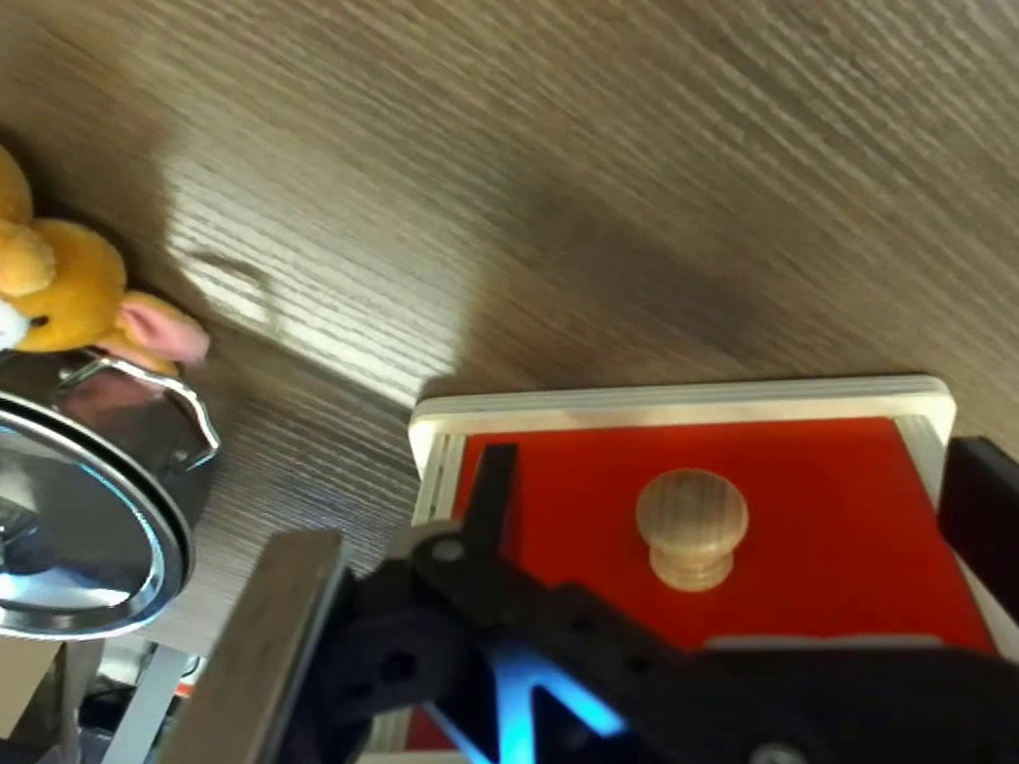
- Is the round wooden knob at (692, 521) more than 0.011 m in width?
A: No
B: Yes
- B
- Length of the straight line joining the orange plush toy at (74, 282) and the lid at (40, 509)?
A: 0.193 m
B: 0.073 m
C: 0.118 m
- B
- distance from camera to the lid at (40, 509)?
A: 0.084 m
B: 0.132 m
C: 0.208 m
D: 0.328 m
- C
